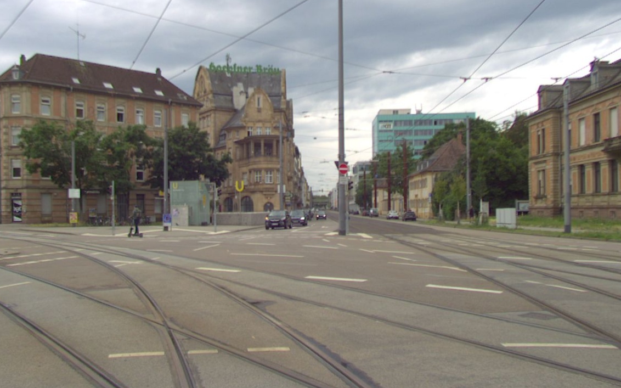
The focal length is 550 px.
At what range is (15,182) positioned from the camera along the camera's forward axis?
188 feet

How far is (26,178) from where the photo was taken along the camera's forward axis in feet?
188

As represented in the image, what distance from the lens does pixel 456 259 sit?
55.9 ft

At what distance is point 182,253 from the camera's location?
20060 mm

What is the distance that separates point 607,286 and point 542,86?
53312 millimetres

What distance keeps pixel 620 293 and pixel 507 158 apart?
207 ft

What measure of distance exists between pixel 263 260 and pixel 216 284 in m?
5.08

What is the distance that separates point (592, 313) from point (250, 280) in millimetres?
6421

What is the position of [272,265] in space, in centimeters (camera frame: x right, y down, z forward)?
(-107, 192, 1491)

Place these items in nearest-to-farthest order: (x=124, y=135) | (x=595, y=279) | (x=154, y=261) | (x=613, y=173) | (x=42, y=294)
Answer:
(x=42, y=294)
(x=595, y=279)
(x=154, y=261)
(x=613, y=173)
(x=124, y=135)

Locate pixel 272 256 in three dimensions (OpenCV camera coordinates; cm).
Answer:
(-127, 196, 1763)

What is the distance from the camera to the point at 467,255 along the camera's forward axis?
18.7 metres

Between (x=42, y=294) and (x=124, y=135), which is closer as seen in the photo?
(x=42, y=294)

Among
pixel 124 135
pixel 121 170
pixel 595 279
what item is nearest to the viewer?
pixel 595 279

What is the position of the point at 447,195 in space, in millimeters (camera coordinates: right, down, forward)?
(14864, 225, 62198)

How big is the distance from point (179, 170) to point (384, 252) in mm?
44759

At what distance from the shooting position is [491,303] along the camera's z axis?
8.87m

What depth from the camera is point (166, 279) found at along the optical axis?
12.1 metres

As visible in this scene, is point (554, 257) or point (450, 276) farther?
point (554, 257)

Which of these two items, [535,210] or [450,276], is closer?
[450,276]

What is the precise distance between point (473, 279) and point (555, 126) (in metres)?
49.4

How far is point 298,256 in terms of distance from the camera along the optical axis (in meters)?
17.4

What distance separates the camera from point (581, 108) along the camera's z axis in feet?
170
